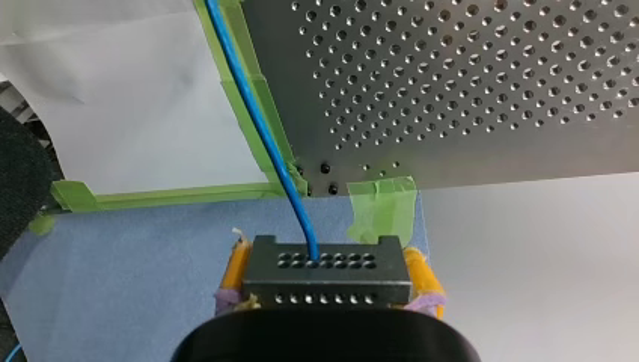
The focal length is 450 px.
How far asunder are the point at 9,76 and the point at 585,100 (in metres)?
0.57

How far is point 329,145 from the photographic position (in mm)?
451

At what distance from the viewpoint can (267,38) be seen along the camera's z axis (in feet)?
1.25

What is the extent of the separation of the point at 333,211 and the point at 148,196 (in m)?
0.24

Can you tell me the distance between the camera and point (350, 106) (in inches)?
16.35

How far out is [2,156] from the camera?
0.49 metres

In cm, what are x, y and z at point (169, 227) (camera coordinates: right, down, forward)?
(-21.8, 4.8, 65.2)

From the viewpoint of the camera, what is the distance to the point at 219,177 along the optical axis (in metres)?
0.52

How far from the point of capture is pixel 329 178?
0.48m

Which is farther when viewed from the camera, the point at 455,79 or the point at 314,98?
the point at 314,98

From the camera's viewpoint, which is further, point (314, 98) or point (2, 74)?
point (2, 74)

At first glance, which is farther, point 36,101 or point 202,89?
point 36,101

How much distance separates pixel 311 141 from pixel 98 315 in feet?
1.59

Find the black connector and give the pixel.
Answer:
[327, 264]

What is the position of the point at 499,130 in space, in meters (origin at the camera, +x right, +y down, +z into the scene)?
(0.160, -0.057, 0.408)

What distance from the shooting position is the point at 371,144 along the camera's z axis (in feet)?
1.45

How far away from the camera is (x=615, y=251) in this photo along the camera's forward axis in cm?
67.1

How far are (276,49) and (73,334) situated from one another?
0.59m
